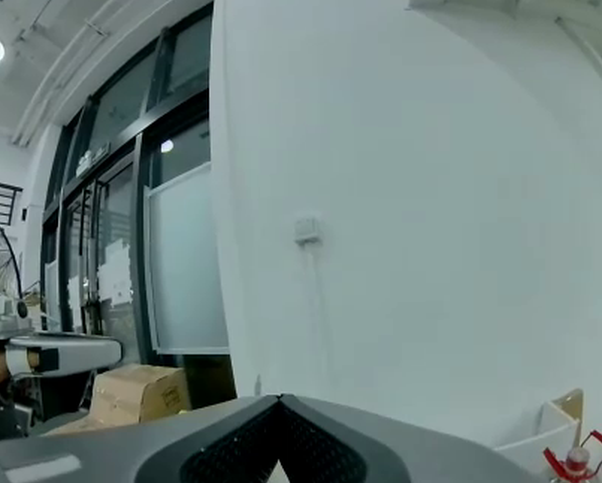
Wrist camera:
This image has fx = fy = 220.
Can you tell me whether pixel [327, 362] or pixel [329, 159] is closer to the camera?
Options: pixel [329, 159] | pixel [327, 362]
pixel [327, 362]
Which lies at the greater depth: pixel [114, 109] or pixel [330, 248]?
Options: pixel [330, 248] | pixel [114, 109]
pixel [114, 109]
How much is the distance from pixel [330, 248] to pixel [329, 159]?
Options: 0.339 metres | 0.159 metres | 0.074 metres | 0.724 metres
0.339 metres
